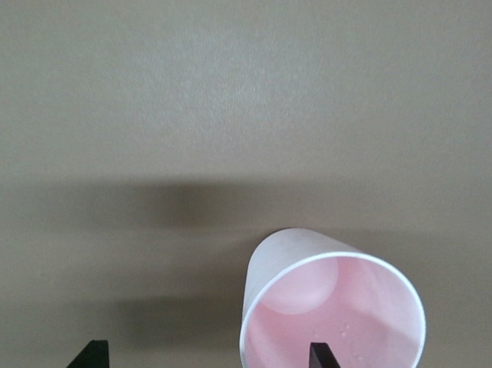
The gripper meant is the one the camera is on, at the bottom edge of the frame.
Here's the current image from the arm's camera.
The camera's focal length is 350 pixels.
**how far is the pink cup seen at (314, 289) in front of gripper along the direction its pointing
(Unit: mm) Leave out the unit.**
54

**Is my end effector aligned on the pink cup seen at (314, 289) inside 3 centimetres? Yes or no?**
No.

